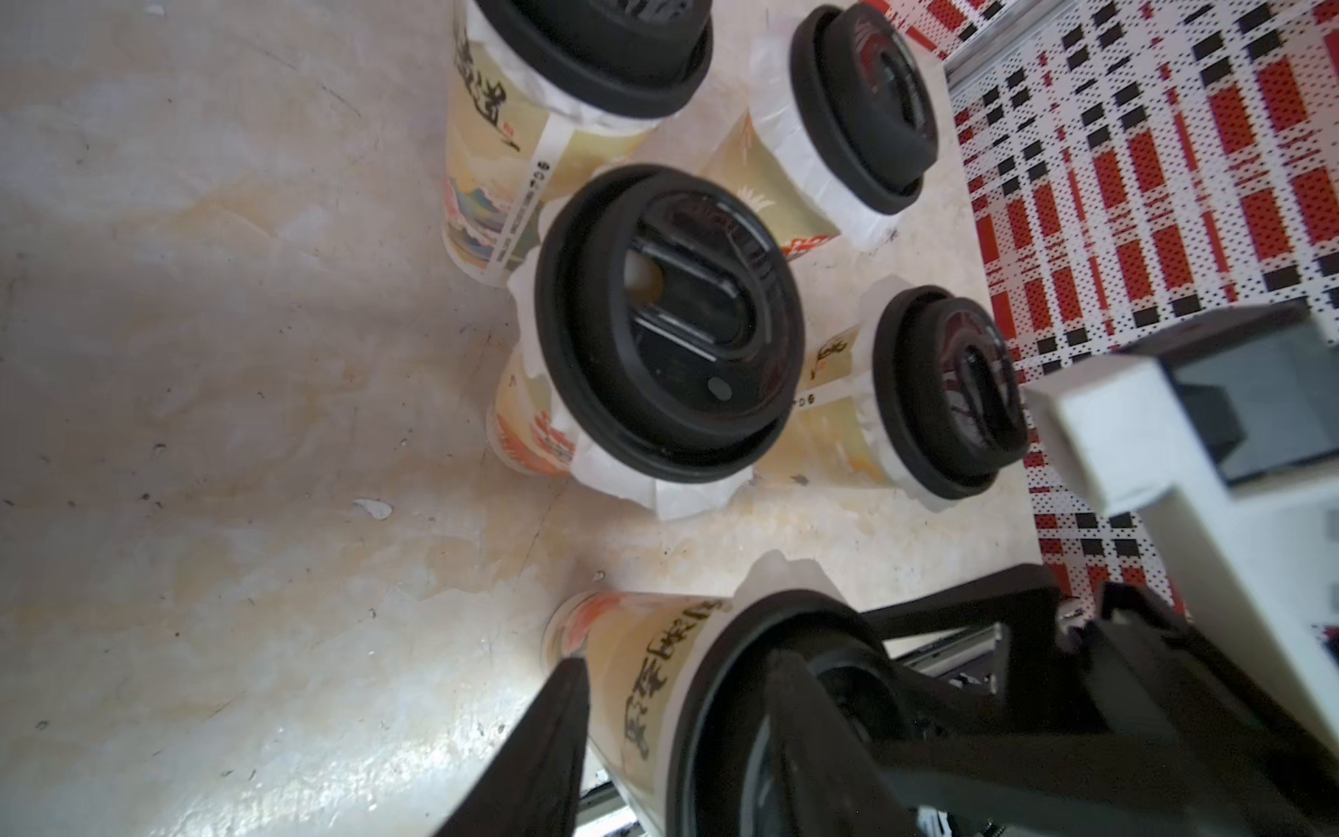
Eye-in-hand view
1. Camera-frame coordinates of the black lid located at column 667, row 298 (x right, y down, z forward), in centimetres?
(-0.3, -2.9, 12.7)
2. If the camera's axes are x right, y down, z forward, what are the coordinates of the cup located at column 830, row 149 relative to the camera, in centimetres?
(6.2, -10.0, 19.0)
